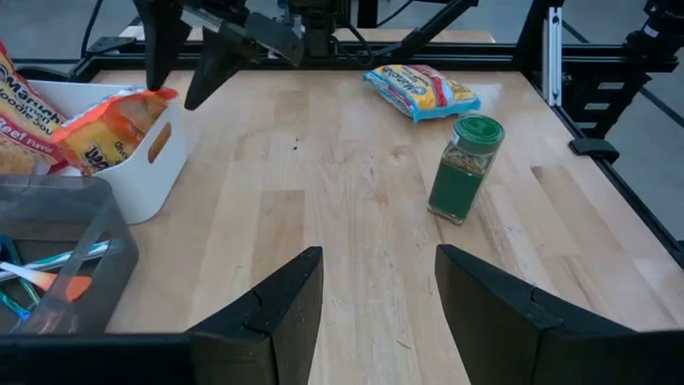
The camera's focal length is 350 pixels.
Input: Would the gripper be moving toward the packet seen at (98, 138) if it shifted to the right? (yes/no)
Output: No
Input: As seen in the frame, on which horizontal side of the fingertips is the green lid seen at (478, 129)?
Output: Right
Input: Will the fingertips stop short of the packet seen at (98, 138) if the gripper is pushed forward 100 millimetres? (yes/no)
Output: Yes
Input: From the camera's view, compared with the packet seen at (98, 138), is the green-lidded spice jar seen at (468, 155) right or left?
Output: Right
